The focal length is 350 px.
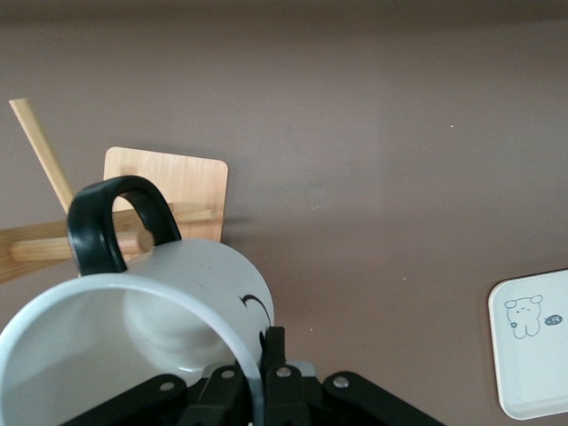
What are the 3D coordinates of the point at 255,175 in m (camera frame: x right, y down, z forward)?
(-0.043, -0.057, 0.473)

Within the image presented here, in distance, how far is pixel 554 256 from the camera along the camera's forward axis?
51.2 centimetres

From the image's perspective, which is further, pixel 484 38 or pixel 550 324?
pixel 550 324

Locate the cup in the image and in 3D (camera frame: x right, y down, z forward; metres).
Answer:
(177, 302), at (-0.038, 0.030, 0.119)

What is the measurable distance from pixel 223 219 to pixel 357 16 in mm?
333

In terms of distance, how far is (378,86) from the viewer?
0.48 metres

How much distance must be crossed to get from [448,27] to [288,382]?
53.5 centimetres

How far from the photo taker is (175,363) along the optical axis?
0.20 m

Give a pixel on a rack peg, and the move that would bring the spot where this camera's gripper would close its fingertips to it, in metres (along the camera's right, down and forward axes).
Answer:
(44, 246), offset (-0.110, -0.048, 0.005)

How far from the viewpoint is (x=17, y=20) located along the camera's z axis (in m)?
0.44

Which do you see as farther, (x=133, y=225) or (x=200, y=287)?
(x=133, y=225)

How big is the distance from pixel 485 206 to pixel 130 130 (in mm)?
510

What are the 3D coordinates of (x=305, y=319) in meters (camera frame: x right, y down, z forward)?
(0.027, 0.148, 0.493)

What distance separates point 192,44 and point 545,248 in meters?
0.58

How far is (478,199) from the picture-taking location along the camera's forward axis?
49.7 cm

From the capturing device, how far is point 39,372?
145mm

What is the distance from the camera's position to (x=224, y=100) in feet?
1.52

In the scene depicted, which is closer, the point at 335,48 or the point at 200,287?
the point at 200,287

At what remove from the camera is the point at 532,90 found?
0.49m
